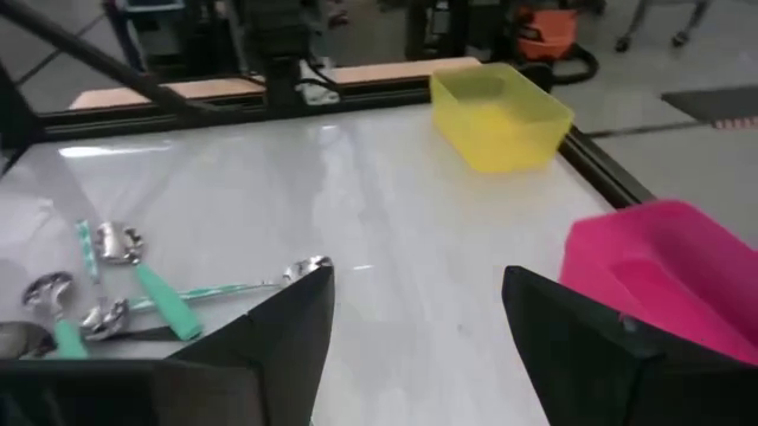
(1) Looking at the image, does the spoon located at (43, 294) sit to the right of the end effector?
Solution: No.
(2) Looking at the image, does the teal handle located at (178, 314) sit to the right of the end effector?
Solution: No.
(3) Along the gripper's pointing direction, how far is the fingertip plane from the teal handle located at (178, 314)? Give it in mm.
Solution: About 162 mm along the axis.
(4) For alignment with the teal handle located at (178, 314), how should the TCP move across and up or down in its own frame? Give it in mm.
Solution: Shift 173 mm to the left and 126 mm down.
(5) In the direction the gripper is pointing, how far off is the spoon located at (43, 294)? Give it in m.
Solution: Approx. 0.190 m.
